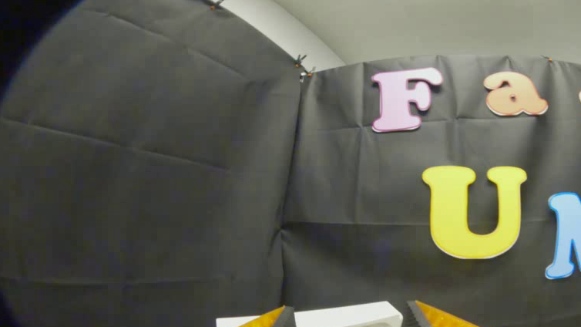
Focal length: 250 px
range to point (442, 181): 67.7cm
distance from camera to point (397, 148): 82.4cm
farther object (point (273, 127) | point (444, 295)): point (273, 127)
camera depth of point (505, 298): 39.7cm
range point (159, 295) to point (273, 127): 86.4cm
